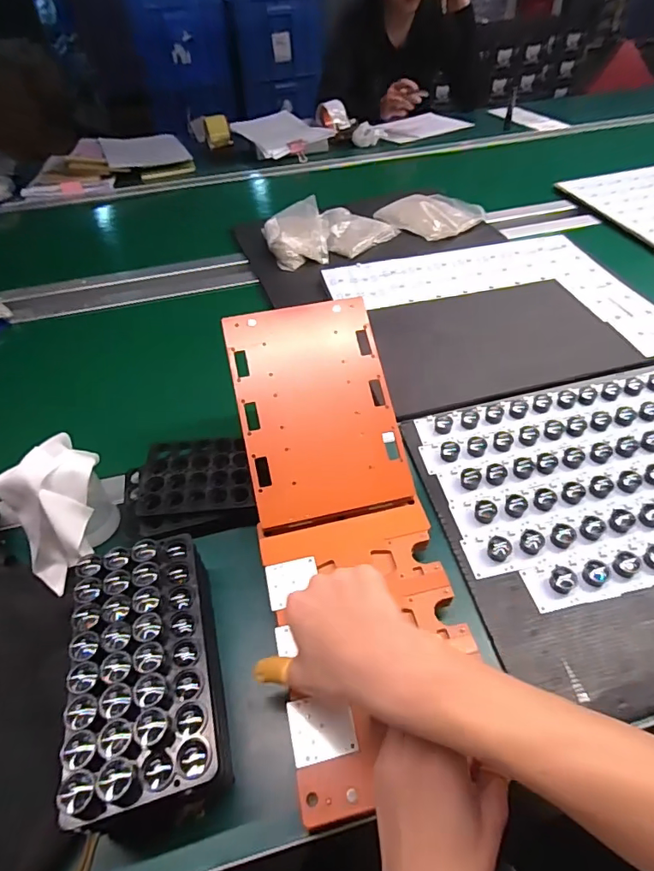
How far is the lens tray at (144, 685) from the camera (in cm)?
39.3
